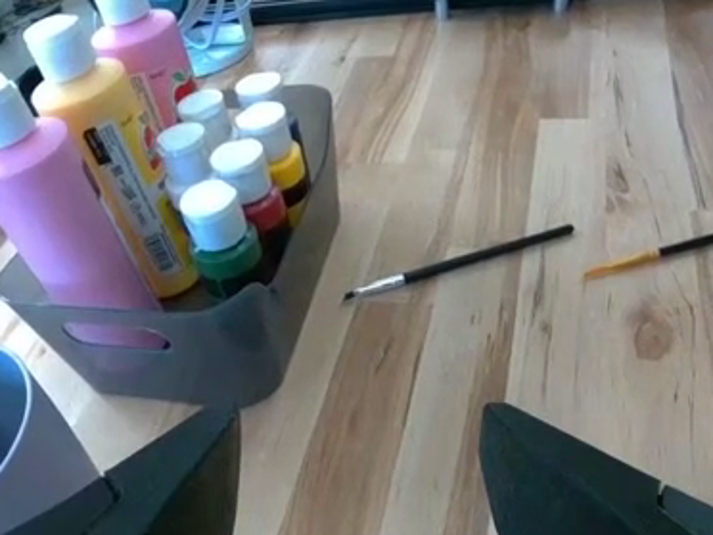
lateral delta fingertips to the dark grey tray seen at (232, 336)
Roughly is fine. left by 0.04m
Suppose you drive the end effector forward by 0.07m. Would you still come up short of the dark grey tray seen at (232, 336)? yep
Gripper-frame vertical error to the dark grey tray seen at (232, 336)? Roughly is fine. down by 0.04m
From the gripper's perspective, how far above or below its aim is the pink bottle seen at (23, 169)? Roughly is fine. up by 0.03m
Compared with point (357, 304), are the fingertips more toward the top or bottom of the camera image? bottom
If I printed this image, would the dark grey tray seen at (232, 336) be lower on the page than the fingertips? nope
